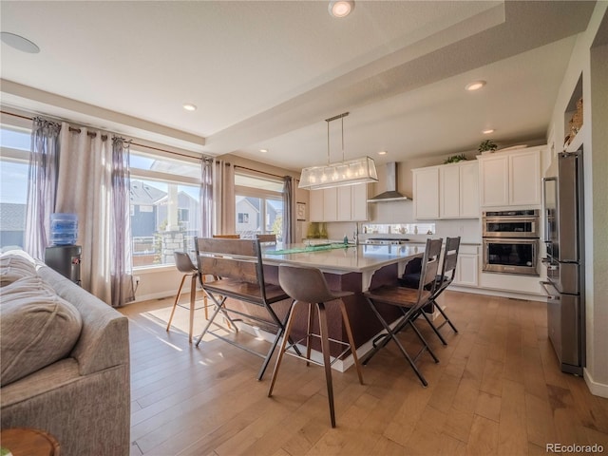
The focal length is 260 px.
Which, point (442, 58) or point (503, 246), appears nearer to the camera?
point (442, 58)

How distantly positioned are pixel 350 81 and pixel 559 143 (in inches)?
92.6

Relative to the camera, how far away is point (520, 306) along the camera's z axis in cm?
364

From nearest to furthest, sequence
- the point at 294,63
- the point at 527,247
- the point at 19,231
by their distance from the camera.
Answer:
1. the point at 294,63
2. the point at 19,231
3. the point at 527,247

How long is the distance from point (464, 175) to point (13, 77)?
6006 millimetres

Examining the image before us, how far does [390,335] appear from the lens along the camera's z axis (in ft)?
6.57

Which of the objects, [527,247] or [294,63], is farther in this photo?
[527,247]

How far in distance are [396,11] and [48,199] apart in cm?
401

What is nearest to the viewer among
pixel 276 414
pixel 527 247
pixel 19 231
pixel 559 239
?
pixel 276 414

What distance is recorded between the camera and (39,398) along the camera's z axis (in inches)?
28.3

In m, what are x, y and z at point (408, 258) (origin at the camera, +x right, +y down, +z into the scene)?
(0.90, 0.27, 2.26)

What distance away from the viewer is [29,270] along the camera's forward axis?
5.08 feet

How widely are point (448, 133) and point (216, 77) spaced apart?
3.34 m

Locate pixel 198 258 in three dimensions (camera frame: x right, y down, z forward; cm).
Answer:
(-88, 26, 219)

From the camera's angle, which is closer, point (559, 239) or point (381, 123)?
point (559, 239)

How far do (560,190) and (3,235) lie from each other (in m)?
5.36

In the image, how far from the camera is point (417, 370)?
1.83 metres

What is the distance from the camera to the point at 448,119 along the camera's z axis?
11.3 ft

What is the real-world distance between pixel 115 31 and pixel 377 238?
206 inches

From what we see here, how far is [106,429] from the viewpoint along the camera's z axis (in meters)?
0.84

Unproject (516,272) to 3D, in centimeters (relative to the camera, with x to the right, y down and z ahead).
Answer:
(321, 67, 397)

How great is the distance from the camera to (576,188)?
6.09 ft

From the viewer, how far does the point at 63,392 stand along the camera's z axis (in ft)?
2.50
